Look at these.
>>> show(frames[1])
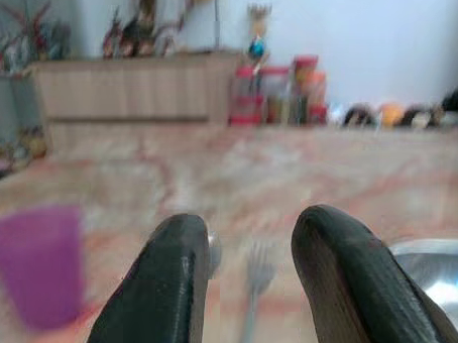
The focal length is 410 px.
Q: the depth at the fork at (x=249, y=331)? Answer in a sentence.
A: The fork at (x=249, y=331) has a depth from the camera of 302 millimetres.
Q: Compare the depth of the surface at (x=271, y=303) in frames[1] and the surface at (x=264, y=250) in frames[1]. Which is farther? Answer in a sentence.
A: Of the two, the surface at (x=271, y=303) in frames[1] and the surface at (x=264, y=250) in frames[1], the farther is the surface at (x=264, y=250) in frames[1].
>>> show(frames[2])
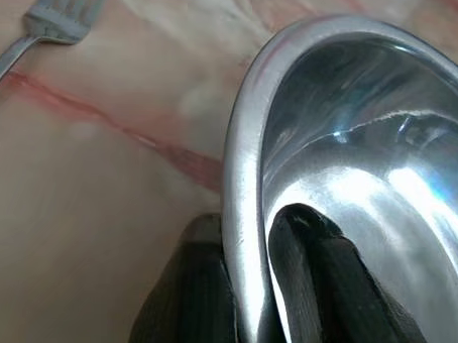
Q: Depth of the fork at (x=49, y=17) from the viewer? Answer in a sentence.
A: The camera sees the fork at (x=49, y=17) at a depth of 172 millimetres.
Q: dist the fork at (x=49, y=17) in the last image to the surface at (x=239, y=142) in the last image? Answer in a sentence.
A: The real-world distance between the fork at (x=49, y=17) in the last image and the surface at (x=239, y=142) in the last image is approximately 131 millimetres.
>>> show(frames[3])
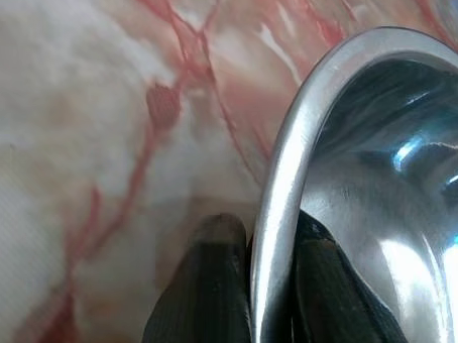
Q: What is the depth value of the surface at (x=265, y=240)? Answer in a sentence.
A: From the look of it, the surface at (x=265, y=240) is 68 millimetres from the camera.
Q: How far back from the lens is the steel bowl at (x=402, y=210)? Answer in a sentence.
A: Measured from the camera, the steel bowl at (x=402, y=210) is 165 millimetres away.
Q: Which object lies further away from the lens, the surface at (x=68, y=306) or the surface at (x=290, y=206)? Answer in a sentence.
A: For the surface at (x=68, y=306) versus the surface at (x=290, y=206), the deeper object is the surface at (x=68, y=306).
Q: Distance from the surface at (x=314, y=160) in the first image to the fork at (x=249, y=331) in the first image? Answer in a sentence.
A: The straight-line distance between the fork at (x=249, y=331) in the first image and the surface at (x=314, y=160) in the first image is 495 millimetres.
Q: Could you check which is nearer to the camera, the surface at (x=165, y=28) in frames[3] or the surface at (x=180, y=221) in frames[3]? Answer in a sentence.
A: In the depth comparison of the surface at (x=165, y=28) in frames[3] and the surface at (x=180, y=221) in frames[3], the closer one is the surface at (x=180, y=221) in frames[3].
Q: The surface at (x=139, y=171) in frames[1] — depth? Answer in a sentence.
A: Along the camera's viewing axis, the surface at (x=139, y=171) in frames[1] is 711 millimetres out.
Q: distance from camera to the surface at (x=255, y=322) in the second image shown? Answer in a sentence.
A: The surface at (x=255, y=322) in the second image shown is at a depth of 64 millimetres.
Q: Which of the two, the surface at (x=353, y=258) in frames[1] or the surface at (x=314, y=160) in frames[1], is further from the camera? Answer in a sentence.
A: Depth comparison of the surface at (x=353, y=258) in frames[1] and the surface at (x=314, y=160) in frames[1]: the farther is the surface at (x=314, y=160) in frames[1].
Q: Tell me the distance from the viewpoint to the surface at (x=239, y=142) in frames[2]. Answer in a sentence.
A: Looking through the camera, the surface at (x=239, y=142) in frames[2] is about 82 millimetres away.
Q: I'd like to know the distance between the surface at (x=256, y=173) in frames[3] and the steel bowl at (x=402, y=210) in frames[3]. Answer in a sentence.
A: The distance from the surface at (x=256, y=173) in frames[3] to the steel bowl at (x=402, y=210) in frames[3] is 60 millimetres.
